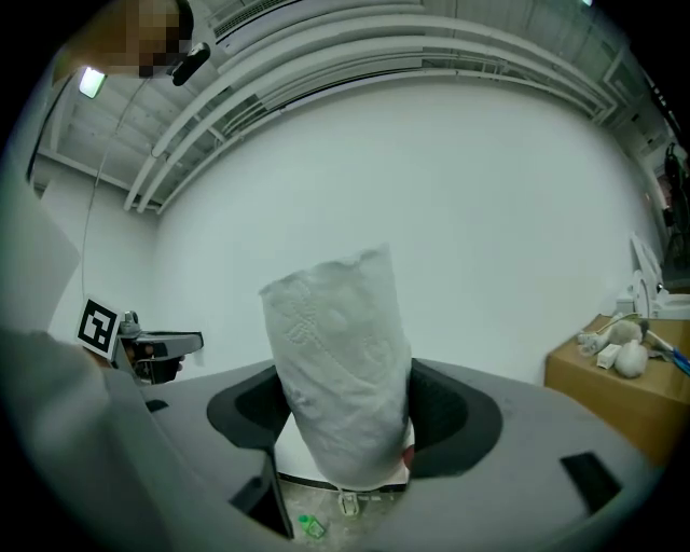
farther of the new toilet paper roll at pixel 340,366 and the point at 440,281 = The point at 440,281
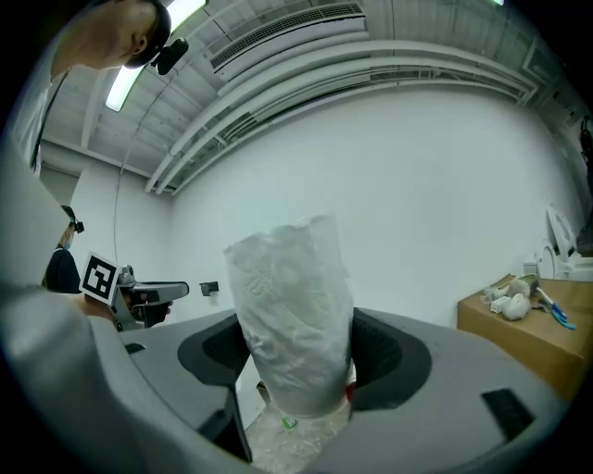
farther of the new roll at pixel 291,315 and the point at 390,170 = The point at 390,170
